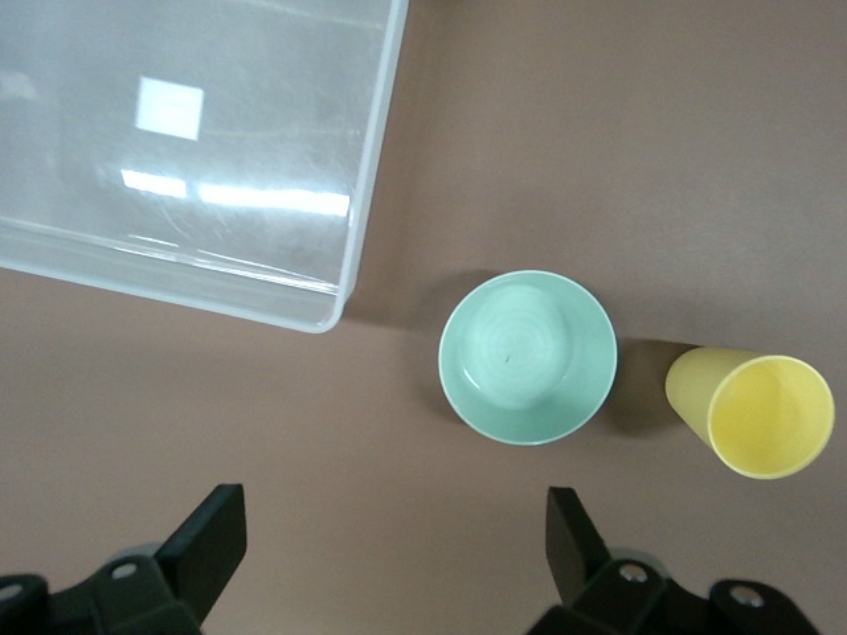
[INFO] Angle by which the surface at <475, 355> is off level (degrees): 3
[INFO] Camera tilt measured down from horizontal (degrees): 83
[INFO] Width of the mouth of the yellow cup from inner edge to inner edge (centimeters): 7.1
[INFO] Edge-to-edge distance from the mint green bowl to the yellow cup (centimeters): 4.8
